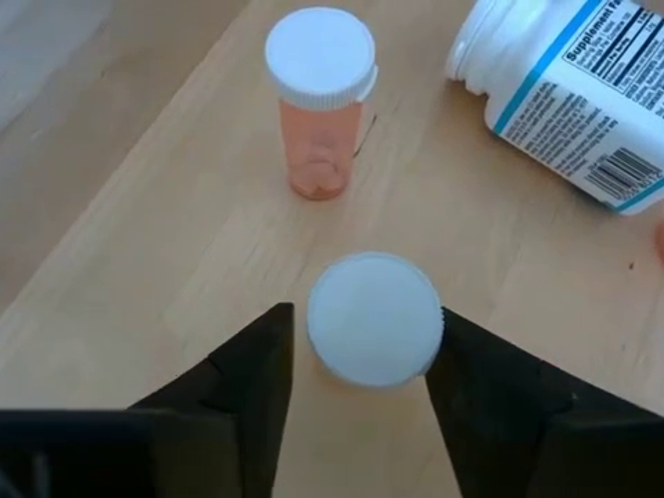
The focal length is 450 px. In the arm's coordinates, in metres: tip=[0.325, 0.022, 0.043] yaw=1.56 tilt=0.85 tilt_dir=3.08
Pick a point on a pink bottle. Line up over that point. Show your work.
Pink bottle: at (320, 104)
Going straight down, the gripper lands at: (354, 331)
Offset right in the image ~ -0.010 m
Offset up in the image ~ 0.045 m
Image right, in the arm's axes = (cos(yaw), sin(yaw)) = (cos(1.56), sin(1.56)) = (0.011, 1.000)
Image up, in the arm's axes = (-sin(yaw), cos(yaw)) = (-1.000, 0.011)
Move = offset right * image right + offset up * image up = -0.010 * (0.011, 1.000) + 0.045 * (-1.000, 0.011) = (-0.045, -0.010) m
New position = tip + move = (0.325, 0.022) + (-0.045, -0.010) = (0.280, 0.012) m
Distance to move = sqrt((-0.045)**2 + (-0.010)**2) = 0.046 m
Lined up before the move (within 0.02 m)? 0.046 >= 0.02, so no
